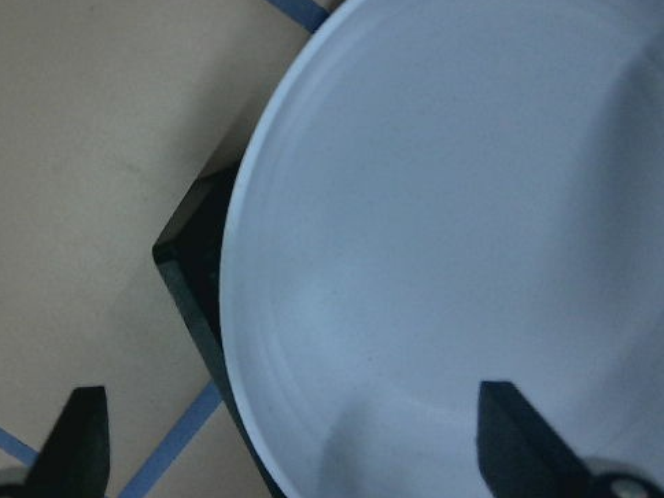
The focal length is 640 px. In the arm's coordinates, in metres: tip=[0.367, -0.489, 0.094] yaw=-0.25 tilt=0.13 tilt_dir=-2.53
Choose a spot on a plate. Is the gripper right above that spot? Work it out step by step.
Plate: at (450, 218)
Going straight down, the gripper lands at: (290, 337)
Offset right in the image: about 0.052 m
Offset up in the image: about 0.029 m
Image right, in the arm's axes = (cos(yaw), sin(yaw)) = (cos(-0.25), sin(-0.25)) = (0.969, -0.247)
Image up, in the arm's axes = (-sin(yaw), cos(yaw)) = (0.247, 0.969)
Move = offset right * image right + offset up * image up = 0.052 * (0.969, -0.247) + 0.029 * (0.247, 0.969) = (0.058, 0.015) m
Target = tip + move = (0.367, -0.489) + (0.058, 0.015) = (0.425, -0.474) m
Distance to move = sqrt(0.058^2 + 0.015^2) = 0.060 m
Lined up (within 0.02 m)? 0.060 >= 0.02, so no
